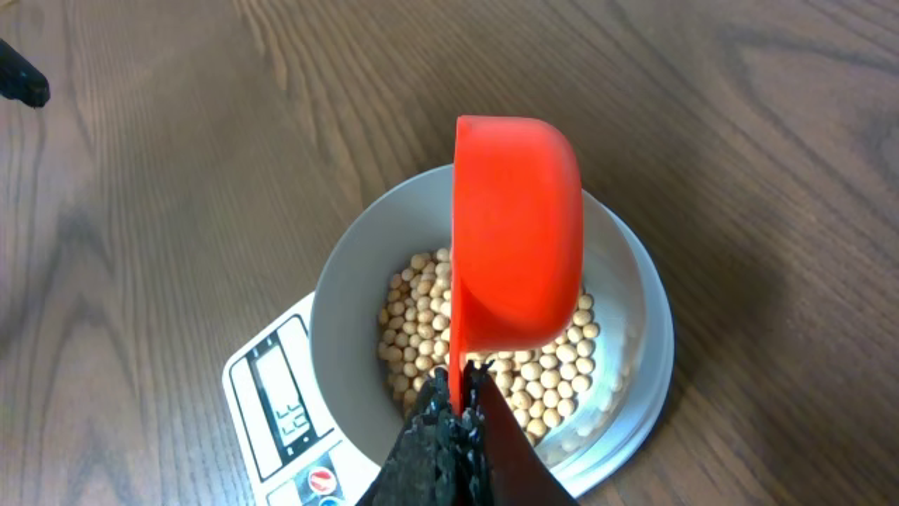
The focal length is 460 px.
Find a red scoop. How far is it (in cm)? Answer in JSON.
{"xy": [516, 176], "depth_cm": 9.3}
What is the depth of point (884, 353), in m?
0.188
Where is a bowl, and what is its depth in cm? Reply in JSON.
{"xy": [401, 229], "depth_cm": 20.1}
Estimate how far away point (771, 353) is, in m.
0.199
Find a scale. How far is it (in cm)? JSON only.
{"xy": [306, 465], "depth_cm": 21.9}
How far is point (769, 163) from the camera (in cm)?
23.5
